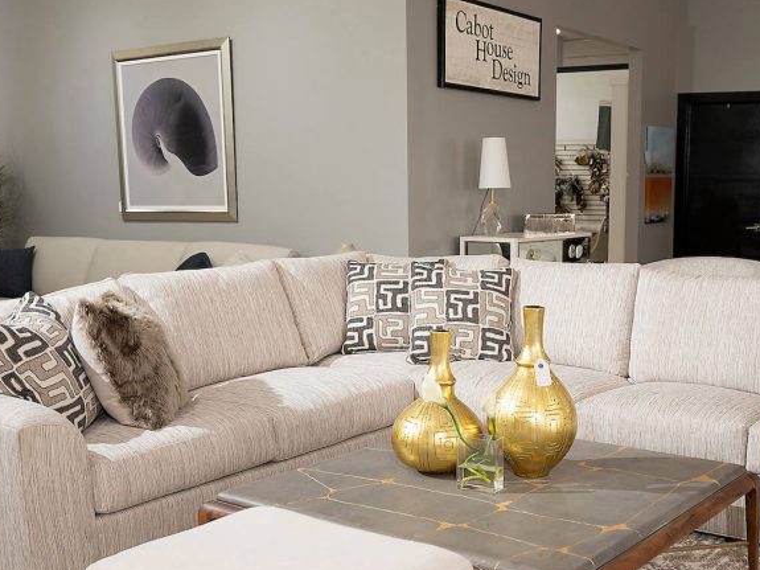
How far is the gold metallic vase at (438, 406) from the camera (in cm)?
264.8
